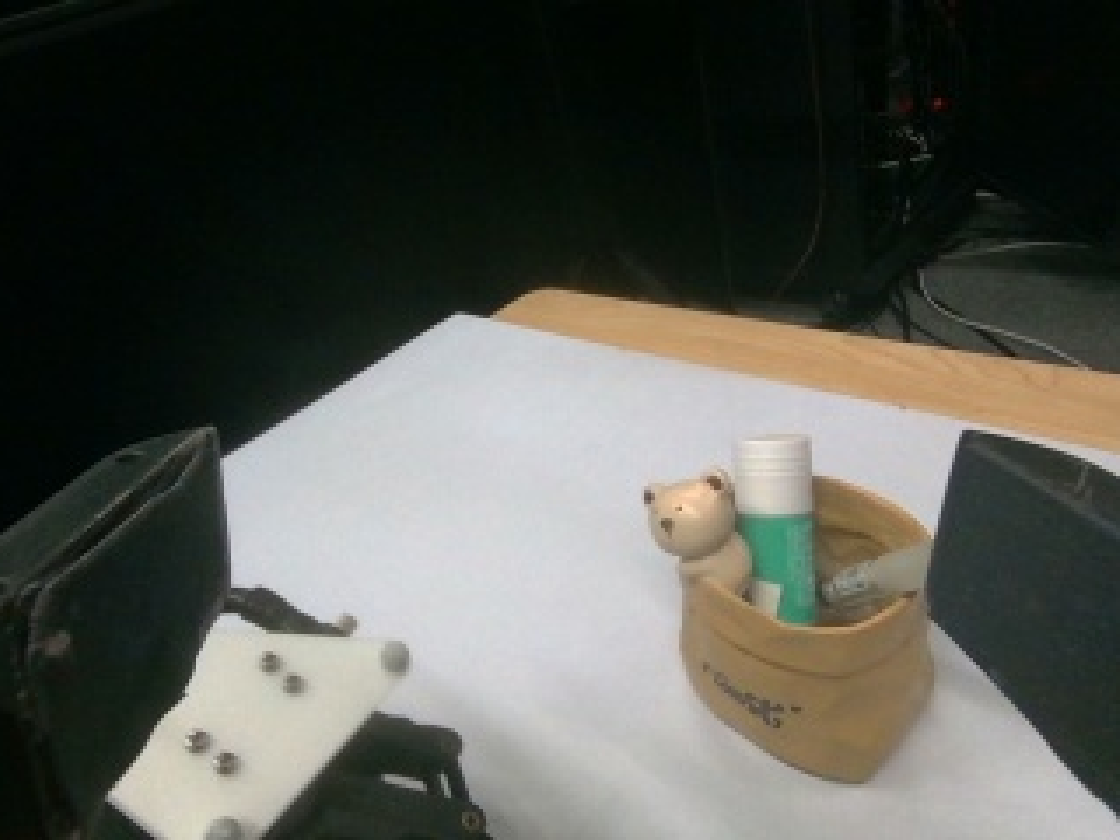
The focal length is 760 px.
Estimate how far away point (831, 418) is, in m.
0.420
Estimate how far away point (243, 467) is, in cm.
56.3
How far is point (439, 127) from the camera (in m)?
1.172
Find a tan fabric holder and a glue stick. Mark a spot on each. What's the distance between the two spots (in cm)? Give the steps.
Tan fabric holder: at (817, 691), depth ≈ 23.1 cm
Glue stick: at (775, 498), depth ≈ 25.0 cm
Difference in the image plane ≈ 5.7 cm
Depth difference = 25.0 - 23.1 = 1.9 cm
Distance = √(difference in the image plane² + depth difference²) = √(5.7² + 1.9²) = 6.0 cm
